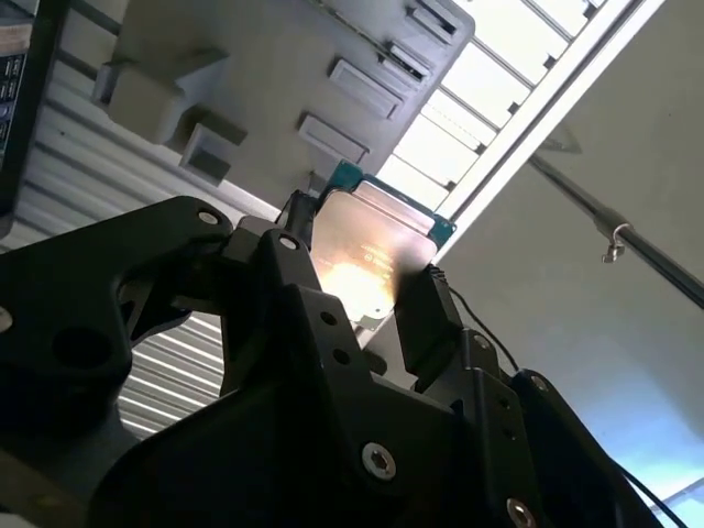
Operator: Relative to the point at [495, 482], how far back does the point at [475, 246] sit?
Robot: 129.6 centimeters
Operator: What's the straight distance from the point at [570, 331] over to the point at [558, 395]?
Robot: 164.1 centimeters
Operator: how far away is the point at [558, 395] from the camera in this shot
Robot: 10.9 centimeters
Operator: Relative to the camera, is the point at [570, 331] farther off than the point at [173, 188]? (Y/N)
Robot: Y
